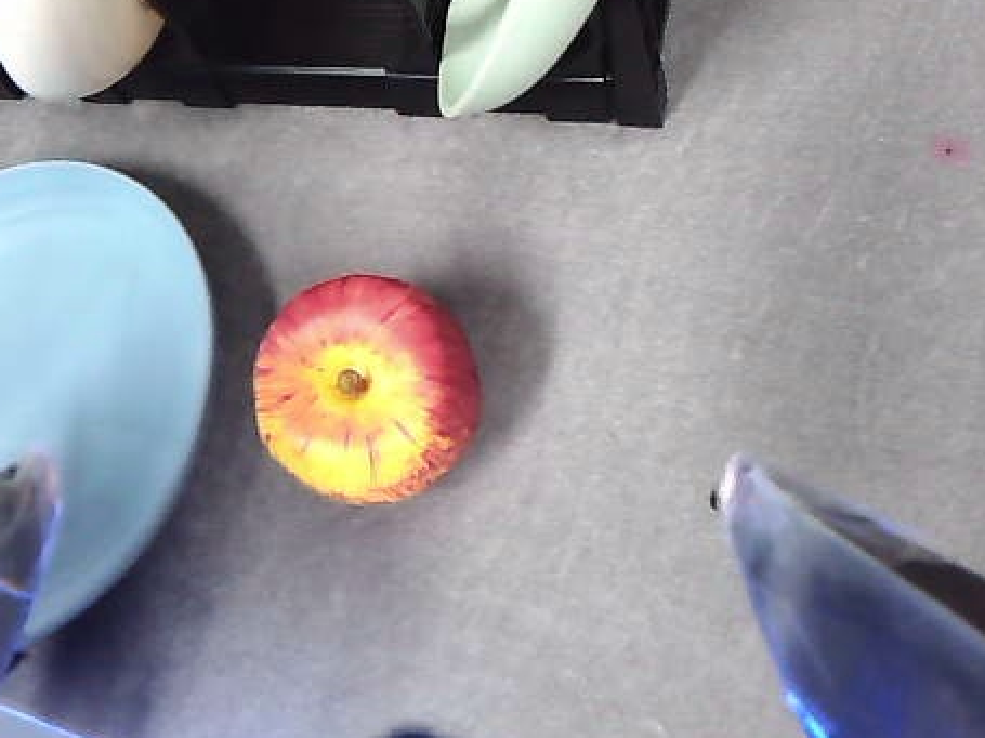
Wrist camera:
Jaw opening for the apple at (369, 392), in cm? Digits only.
6.8
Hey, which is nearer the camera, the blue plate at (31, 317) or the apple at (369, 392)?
apple
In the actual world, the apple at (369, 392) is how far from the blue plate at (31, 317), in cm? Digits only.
19.5
